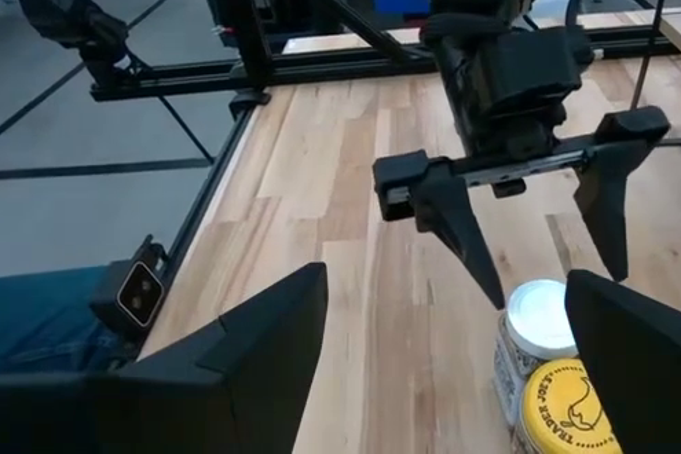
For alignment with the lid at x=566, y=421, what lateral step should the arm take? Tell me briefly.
2.4 inches right to line up with the lid at x=566, y=421.
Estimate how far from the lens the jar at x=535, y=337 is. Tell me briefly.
Somewhere near 9.1 inches.
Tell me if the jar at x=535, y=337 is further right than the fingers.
yes
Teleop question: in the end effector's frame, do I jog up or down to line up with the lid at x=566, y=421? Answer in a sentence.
In the gripper's frame, the vertical direction toward the lid at x=566, y=421 is down.
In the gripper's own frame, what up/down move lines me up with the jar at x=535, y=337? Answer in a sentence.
In the end effector's frame, the vertical correction needed to align with the jar at x=535, y=337 is 3.5 inches down.
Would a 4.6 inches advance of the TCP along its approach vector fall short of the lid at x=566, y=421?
no
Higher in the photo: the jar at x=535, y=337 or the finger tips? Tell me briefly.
In the photo, the finger tips appear higher than the jar at x=535, y=337.
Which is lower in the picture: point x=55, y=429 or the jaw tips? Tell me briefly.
In the picture, point x=55, y=429 appears lower than the jaw tips.
